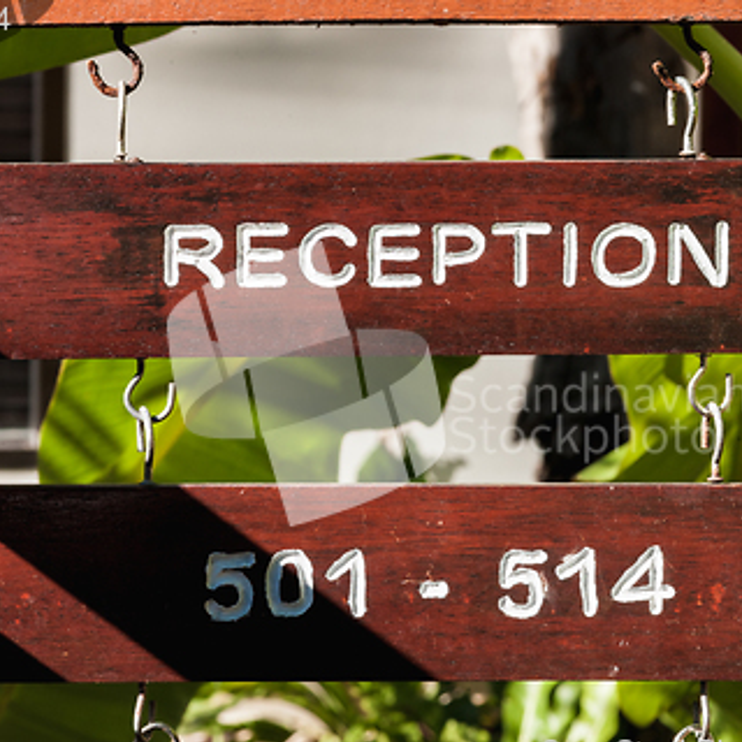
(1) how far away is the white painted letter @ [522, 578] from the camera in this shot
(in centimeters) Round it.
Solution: 59
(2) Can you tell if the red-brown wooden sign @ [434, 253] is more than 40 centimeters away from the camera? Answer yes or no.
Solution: Yes
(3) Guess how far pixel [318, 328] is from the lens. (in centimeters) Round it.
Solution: 59
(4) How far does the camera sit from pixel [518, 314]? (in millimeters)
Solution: 594
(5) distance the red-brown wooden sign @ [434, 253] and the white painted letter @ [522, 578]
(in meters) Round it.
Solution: 0.18
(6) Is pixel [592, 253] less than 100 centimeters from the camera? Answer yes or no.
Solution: Yes
